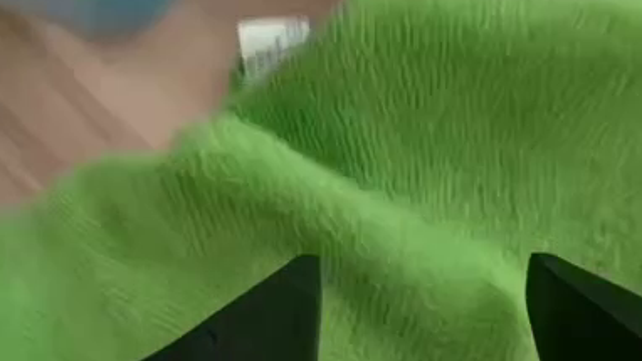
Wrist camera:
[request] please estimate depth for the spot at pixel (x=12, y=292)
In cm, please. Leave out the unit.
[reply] 17.3
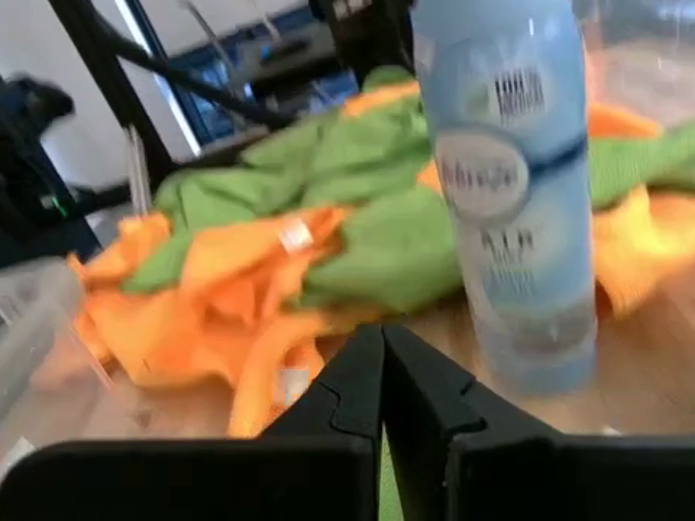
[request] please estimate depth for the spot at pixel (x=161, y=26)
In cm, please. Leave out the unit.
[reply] 327.9
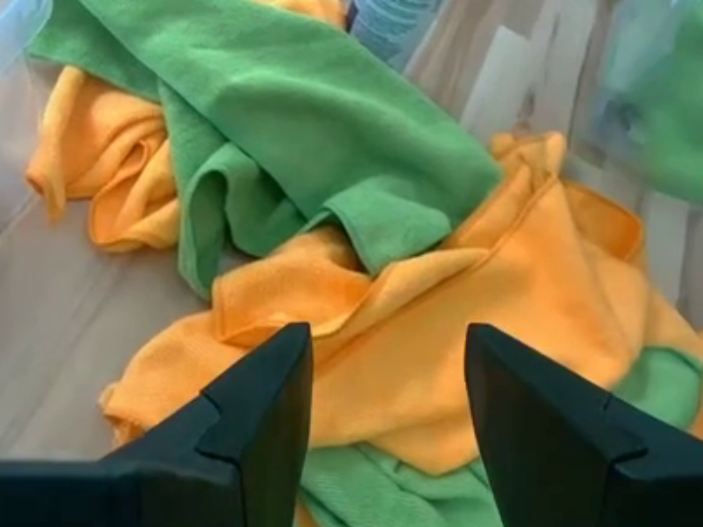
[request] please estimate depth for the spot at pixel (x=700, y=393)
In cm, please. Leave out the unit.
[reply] 38.2
